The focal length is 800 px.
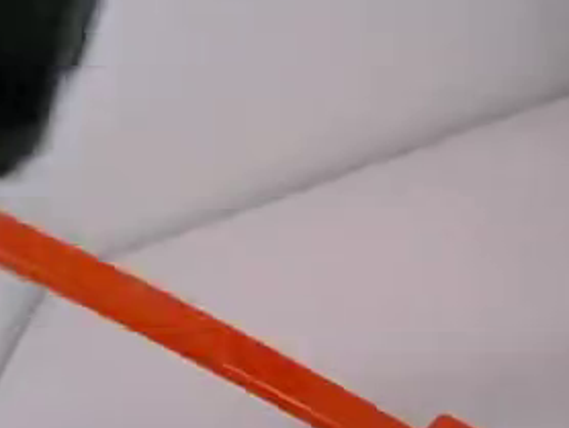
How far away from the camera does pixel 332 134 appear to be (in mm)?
912

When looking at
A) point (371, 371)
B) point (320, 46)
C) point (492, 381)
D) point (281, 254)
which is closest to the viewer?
point (492, 381)

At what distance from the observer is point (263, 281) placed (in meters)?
0.768

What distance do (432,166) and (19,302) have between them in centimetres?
47.4

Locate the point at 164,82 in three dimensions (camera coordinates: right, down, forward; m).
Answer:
(-0.125, -0.139, 0.892)

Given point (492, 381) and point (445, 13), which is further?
point (445, 13)

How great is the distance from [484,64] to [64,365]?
0.535m

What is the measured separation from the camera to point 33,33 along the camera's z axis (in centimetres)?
22.4

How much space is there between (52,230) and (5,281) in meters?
0.086

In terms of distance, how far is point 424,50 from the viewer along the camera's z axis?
2.862 feet

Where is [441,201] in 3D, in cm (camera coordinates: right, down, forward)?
(15.4, -1.2, 77.5)

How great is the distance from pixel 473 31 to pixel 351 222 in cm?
25.4

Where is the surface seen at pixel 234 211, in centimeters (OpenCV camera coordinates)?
(-5.6, -0.1, 95.1)

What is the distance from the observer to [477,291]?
0.601 m

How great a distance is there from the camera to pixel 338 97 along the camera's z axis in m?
0.895

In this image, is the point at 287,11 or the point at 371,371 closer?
the point at 371,371

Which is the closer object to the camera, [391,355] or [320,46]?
[391,355]

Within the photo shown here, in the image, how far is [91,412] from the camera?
26.35 inches

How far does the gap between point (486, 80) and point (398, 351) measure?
422 millimetres

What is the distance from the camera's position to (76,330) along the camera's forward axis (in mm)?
830

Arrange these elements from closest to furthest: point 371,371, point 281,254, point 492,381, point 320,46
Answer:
point 492,381 < point 371,371 < point 281,254 < point 320,46

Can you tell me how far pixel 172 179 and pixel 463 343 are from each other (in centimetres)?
47.7

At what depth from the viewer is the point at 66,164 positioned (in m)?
0.930
